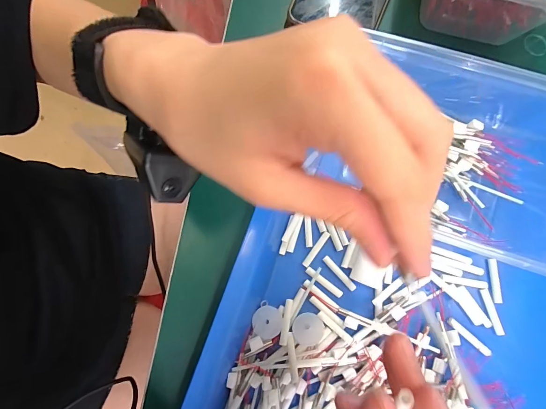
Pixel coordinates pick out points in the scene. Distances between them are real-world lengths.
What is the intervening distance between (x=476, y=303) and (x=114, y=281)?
42.6cm

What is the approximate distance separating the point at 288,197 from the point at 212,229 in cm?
14.5

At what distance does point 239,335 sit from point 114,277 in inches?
11.72

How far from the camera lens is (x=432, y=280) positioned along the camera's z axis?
220 millimetres

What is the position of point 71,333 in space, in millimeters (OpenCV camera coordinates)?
(-216, 138, 332)

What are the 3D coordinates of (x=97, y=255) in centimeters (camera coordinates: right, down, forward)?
(-23.3, 6.8, 41.2)

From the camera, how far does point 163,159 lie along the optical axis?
0.166 m

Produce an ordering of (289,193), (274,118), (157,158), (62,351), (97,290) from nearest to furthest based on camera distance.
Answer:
(274,118)
(289,193)
(157,158)
(62,351)
(97,290)

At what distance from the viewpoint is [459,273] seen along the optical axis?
220 mm

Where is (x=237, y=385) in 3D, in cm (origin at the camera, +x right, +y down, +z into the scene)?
(-2.4, 12.0, 20.6)

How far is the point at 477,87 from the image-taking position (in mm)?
234

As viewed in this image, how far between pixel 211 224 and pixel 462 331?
194 millimetres

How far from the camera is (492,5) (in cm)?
27.3

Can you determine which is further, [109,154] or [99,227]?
[109,154]

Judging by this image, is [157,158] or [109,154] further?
[109,154]

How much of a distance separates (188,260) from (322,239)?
0.348 ft

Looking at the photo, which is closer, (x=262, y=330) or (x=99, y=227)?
(x=262, y=330)

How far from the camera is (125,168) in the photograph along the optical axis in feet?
1.638

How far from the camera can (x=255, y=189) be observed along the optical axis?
0.374 feet

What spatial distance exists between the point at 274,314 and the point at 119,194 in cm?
33.3

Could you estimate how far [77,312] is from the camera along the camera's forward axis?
352 millimetres

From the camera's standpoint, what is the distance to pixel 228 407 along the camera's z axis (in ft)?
0.661

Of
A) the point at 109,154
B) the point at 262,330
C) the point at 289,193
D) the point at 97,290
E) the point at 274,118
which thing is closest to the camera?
the point at 274,118
